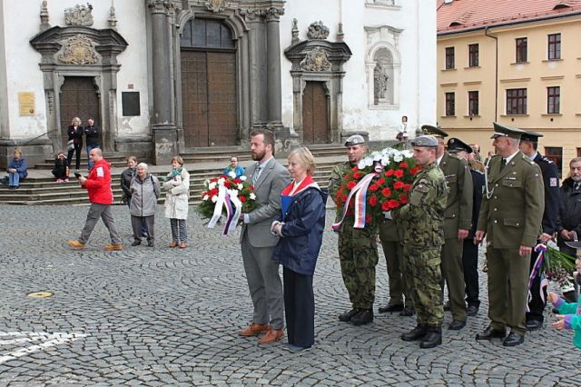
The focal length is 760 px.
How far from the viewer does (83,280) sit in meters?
10.1

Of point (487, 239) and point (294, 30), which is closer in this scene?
point (487, 239)

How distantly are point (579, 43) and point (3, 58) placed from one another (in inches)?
1143

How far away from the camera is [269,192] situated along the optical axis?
7066mm

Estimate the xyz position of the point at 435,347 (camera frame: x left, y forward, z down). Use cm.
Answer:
(-131, 688, 139)

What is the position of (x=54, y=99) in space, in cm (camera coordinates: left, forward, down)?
(722, 2317, -287)

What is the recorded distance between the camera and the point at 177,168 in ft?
44.4

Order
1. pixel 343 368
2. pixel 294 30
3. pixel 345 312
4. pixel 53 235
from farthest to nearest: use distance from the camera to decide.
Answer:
pixel 294 30 > pixel 53 235 > pixel 345 312 > pixel 343 368

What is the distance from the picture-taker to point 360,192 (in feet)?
23.9

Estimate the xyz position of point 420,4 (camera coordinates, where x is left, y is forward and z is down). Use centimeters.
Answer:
(-537, 3130, -777)

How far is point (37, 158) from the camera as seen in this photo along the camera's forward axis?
22.8 m

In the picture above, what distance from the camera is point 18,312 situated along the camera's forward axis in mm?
8297

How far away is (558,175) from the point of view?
310 inches

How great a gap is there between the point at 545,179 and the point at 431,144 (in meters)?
1.53

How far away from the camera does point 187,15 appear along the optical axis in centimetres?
2544

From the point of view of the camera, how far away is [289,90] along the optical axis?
2794 cm

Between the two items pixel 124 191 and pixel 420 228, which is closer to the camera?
pixel 420 228

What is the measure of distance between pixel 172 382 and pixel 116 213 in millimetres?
12188

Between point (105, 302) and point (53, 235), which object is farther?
point (53, 235)

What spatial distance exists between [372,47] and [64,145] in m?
12.9

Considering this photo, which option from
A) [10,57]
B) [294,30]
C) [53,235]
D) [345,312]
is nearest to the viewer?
[345,312]

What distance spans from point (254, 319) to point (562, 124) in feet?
119

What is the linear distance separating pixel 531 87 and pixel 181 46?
2298 cm
